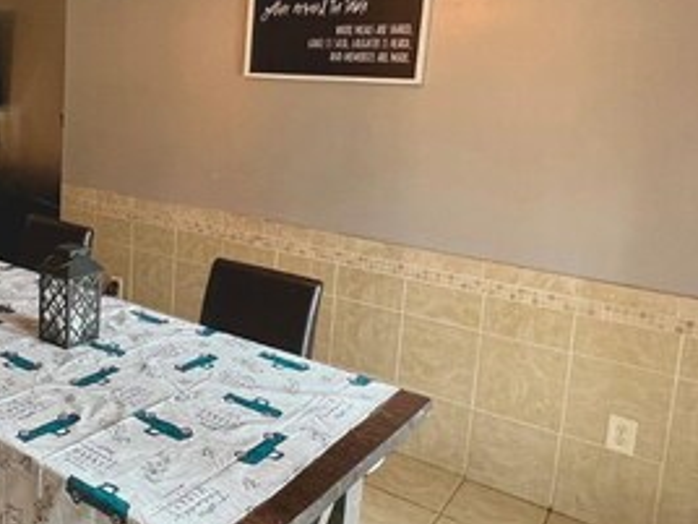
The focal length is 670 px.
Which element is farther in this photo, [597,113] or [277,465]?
[597,113]

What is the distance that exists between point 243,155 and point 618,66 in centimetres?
138

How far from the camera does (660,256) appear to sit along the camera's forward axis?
2.25 m

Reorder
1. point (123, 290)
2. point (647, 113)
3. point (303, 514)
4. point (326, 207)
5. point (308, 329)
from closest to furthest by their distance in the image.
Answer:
point (303, 514) < point (308, 329) < point (647, 113) < point (326, 207) < point (123, 290)

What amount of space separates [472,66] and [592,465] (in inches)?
53.2

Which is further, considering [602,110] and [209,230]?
[209,230]

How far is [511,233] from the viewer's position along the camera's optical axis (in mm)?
2408

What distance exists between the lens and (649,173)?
7.24 feet

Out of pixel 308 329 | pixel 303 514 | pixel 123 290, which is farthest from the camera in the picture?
pixel 123 290

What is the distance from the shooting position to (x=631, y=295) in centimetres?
230

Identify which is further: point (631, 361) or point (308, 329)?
point (631, 361)

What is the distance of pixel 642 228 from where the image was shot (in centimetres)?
225

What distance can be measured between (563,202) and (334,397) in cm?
122

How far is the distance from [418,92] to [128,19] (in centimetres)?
144

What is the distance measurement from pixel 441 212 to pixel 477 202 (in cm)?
13

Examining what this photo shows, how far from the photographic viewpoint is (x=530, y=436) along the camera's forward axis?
2.52 m

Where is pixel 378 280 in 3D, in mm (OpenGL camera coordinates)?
(77, -53, -2626)

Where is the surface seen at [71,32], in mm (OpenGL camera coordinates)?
(-1412, 1168, -3077)

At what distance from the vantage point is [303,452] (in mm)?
1214

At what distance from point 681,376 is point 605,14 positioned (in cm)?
110

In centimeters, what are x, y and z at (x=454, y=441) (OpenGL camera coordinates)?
(33, -63, -264)

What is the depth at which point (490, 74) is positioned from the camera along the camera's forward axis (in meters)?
2.33

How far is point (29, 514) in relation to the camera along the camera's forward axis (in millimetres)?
1059
